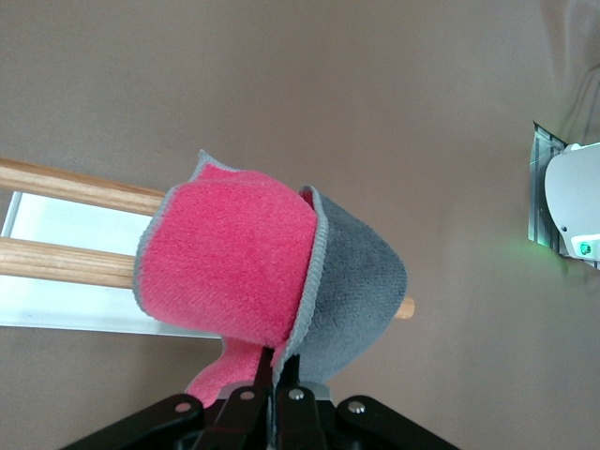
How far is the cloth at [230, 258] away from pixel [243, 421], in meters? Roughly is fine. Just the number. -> 0.06
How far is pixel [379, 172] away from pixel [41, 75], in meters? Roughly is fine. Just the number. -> 0.31
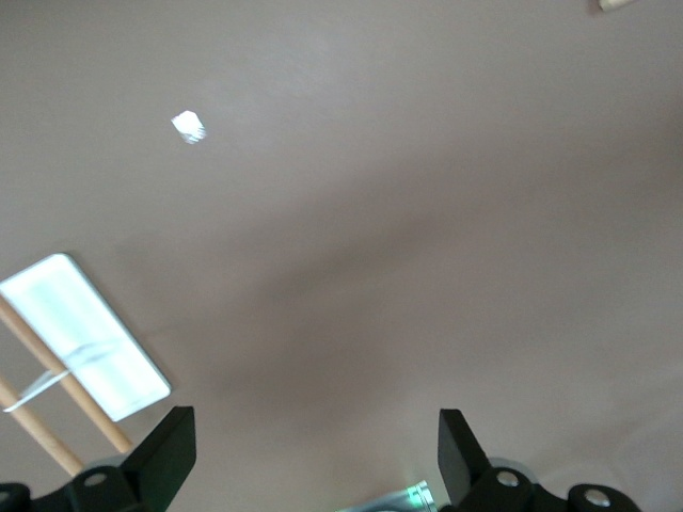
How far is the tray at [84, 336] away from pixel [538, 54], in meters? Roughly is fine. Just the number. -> 0.69
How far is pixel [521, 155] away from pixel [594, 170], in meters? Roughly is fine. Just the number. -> 0.11
